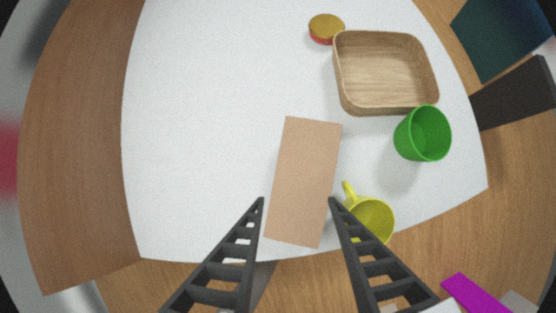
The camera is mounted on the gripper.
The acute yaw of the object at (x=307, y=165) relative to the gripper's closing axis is 80 deg.
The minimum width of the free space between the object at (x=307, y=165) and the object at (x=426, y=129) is 4.4 in.
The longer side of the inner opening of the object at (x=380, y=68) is 8.0 in.
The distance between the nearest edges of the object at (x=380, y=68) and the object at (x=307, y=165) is 2.0 in.
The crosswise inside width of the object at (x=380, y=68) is 6.6 in.
